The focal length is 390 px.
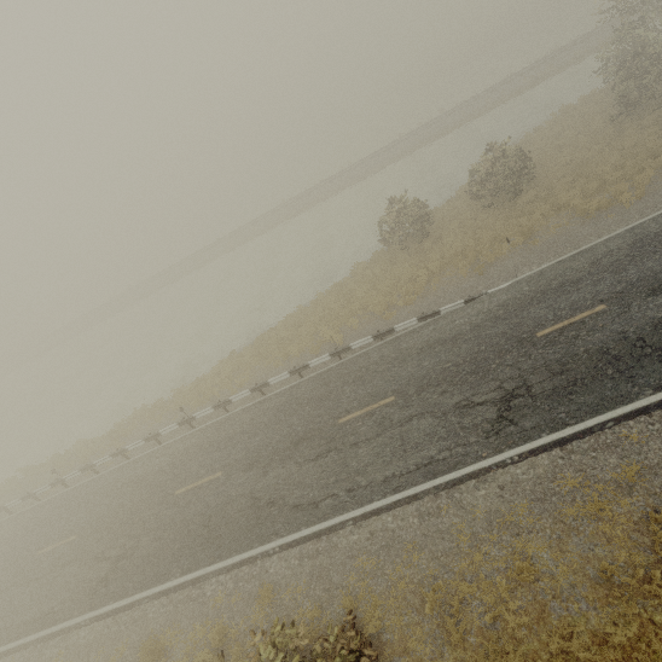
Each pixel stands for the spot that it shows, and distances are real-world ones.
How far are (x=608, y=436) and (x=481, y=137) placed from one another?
3069 centimetres

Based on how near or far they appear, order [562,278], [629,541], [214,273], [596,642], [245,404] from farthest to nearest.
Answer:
1. [214,273]
2. [245,404]
3. [562,278]
4. [629,541]
5. [596,642]

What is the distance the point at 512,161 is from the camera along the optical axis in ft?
66.2

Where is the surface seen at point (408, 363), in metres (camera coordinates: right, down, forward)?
(2.99, 1.25, 14.70)

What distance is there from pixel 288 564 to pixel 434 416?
621 cm

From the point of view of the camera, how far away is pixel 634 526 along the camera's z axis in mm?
7812

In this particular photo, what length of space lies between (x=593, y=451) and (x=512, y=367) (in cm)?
343

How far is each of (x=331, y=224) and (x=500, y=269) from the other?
67.7 feet

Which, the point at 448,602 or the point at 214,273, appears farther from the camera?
the point at 214,273

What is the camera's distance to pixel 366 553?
33.1 feet

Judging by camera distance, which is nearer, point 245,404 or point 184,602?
point 184,602

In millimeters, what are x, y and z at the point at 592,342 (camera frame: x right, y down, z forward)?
(7874, 364, 11455)

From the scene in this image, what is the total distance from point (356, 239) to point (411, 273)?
9.94 metres

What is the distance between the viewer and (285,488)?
1285 cm

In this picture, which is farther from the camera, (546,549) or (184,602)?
(184,602)

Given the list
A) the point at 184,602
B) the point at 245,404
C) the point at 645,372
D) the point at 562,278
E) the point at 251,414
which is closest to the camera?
the point at 645,372

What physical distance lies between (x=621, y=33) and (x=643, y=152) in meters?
7.98

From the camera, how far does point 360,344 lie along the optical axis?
54.4 feet

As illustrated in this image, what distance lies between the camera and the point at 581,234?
16.1 m

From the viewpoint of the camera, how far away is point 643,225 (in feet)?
47.5
